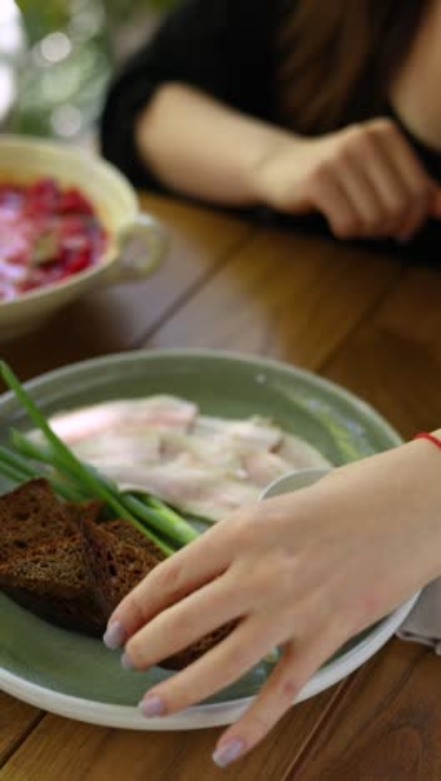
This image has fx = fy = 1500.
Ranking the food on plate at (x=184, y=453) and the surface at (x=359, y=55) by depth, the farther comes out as the surface at (x=359, y=55).
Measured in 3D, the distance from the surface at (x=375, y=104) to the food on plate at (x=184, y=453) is 40.6 centimeters.
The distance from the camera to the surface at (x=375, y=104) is 115.8 centimeters.
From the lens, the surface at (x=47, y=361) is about 98.3 centimeters away.
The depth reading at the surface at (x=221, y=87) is 121.5 centimeters.
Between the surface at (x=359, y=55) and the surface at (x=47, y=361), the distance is 35.2 centimeters.
